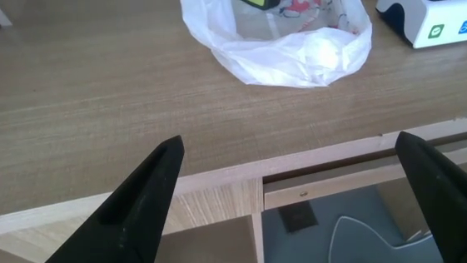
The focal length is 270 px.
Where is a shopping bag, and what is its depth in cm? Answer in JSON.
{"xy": [280, 42], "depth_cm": 25.4}
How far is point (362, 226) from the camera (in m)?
0.962
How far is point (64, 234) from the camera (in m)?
0.296
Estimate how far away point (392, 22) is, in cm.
38.3
